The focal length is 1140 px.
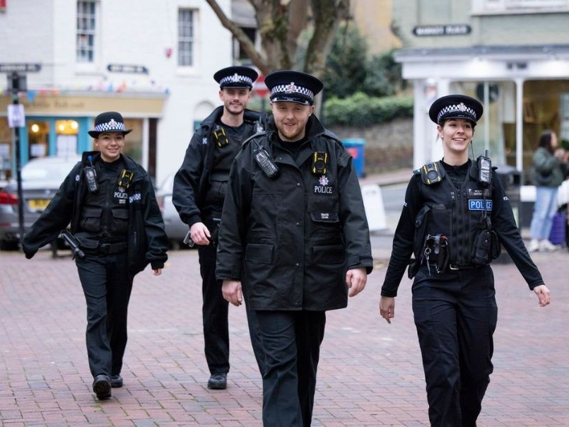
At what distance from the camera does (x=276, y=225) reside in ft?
19.2

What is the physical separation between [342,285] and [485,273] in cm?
77

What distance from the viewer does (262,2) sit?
19.0 m

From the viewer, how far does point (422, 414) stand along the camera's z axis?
24.0ft

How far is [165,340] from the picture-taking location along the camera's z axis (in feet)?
33.4

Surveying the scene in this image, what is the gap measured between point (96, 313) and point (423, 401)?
2.30 metres

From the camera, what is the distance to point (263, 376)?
5855 millimetres

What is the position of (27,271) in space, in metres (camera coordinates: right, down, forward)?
(-3.69, 0.83, 16.31)

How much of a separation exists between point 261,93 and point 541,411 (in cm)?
2189

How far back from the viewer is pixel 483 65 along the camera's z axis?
2275 cm

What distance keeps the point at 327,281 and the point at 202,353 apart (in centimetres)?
385

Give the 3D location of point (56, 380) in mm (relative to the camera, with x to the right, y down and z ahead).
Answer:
(-1659, 1218, 8280)

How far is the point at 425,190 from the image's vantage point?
604cm

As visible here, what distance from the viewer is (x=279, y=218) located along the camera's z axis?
19.1 ft

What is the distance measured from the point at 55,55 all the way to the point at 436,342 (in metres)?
27.7

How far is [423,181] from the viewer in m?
6.03

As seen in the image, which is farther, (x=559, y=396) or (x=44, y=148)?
(x=44, y=148)

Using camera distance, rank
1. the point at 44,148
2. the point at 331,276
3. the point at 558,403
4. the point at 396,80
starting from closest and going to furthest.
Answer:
the point at 331,276, the point at 558,403, the point at 44,148, the point at 396,80

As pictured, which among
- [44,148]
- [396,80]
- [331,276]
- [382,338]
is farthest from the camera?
[396,80]

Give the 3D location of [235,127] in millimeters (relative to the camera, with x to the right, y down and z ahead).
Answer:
(-337, -593, 7851)

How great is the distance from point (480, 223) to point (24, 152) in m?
28.0

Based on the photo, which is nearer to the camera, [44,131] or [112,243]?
[112,243]

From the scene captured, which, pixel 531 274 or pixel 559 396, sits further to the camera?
pixel 559 396
